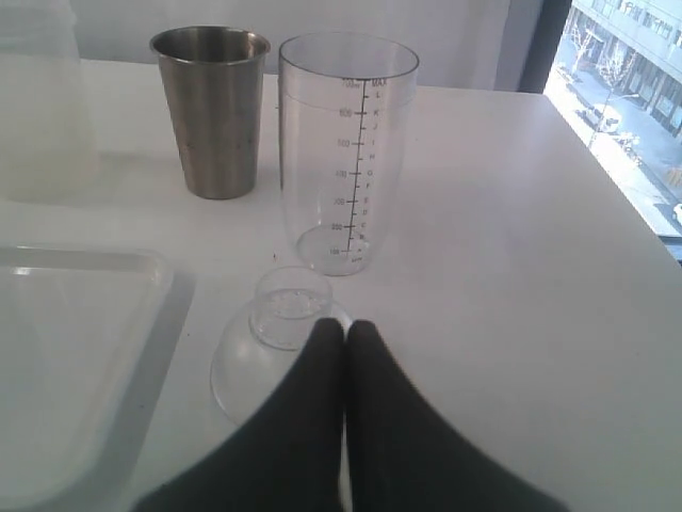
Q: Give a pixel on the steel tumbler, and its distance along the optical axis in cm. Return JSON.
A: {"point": [211, 112], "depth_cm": 41}
